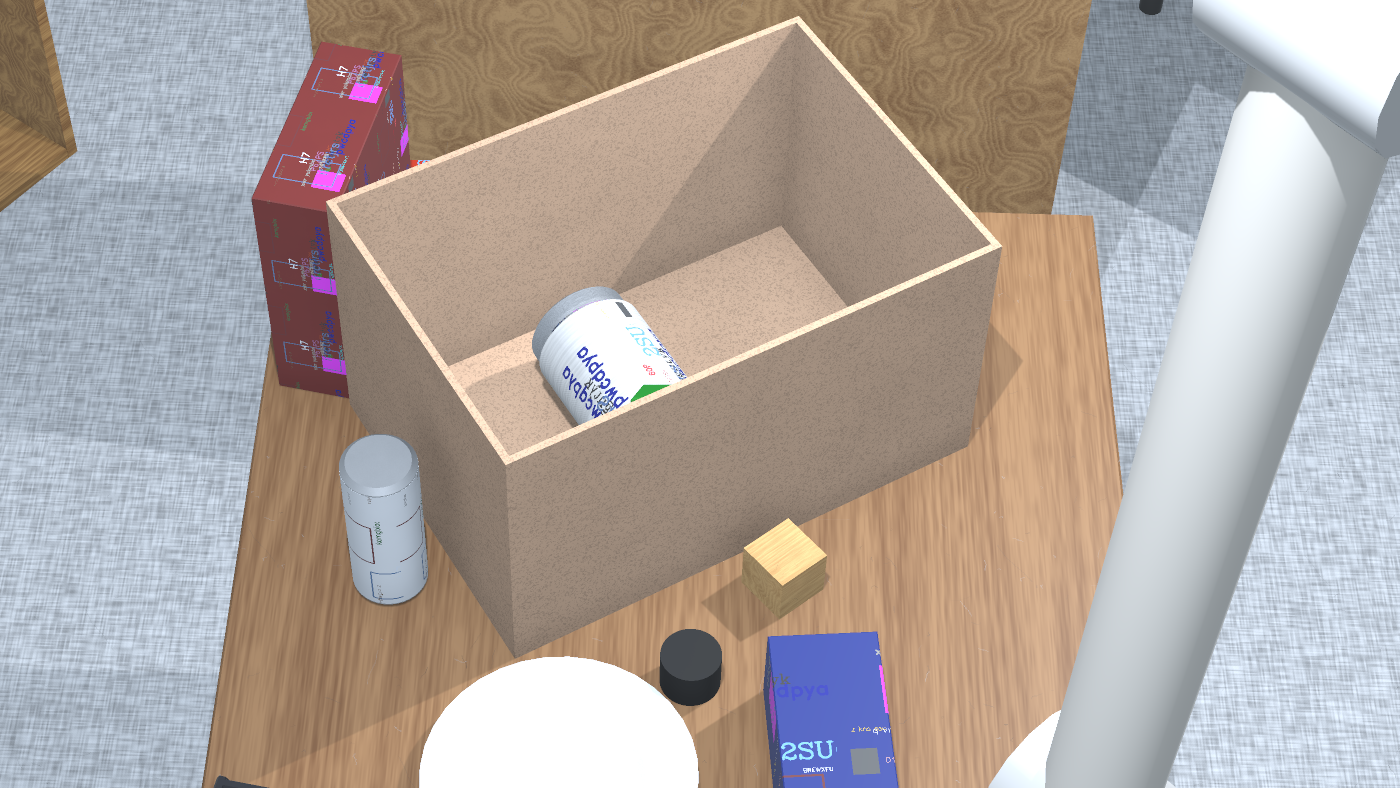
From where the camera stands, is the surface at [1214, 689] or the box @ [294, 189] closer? the box @ [294, 189]
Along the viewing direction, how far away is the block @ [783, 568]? 1.84 m
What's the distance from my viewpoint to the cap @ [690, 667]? 1.79 m
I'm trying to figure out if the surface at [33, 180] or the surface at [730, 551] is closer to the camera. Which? the surface at [730, 551]
